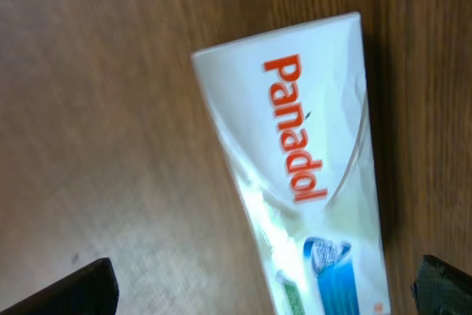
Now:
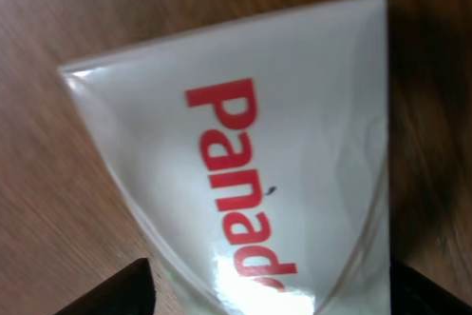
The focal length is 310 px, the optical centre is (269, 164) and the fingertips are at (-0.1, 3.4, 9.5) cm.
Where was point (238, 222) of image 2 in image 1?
[289, 136]
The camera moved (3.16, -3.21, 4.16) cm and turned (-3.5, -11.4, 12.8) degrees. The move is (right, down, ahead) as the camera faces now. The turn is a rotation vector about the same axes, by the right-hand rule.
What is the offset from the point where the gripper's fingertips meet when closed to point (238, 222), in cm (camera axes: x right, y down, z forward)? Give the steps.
Same point in image 1: (289, 136)
Lens distortion: small
Without the rotation = (289, 136) rotated by (3.5, 11.4, -12.8) degrees = (343, 105)
Disparity in y = 105 − 222 = -117 px
Pixels from centre = 105 − 164 = -59 px
Depth = (focal length × move down − pixels from centre × move ahead) / disparity = (310 × (-3.21) − (-59) × 4.16) / (-117) = (-995.1 − (-245.44)) / (-117) = -749.66 / (-117) = 6.4 cm
Right of the camera = (x − centre x) × depth / focal length = (238 − 269) × 6.4 / 310 = -0.6 cm
Down from the camera = (y − centre y) × depth / focal length = (222 − 164) × 6.4 / 310 = 1.2 cm
Offset = (right, down, depth) − fingertips = (-0.6, 1.2, 6.4) − (-0.1, 3.4, 9.5) = (-0.5, -2.2, -3.1) cm
Between the fingers? no
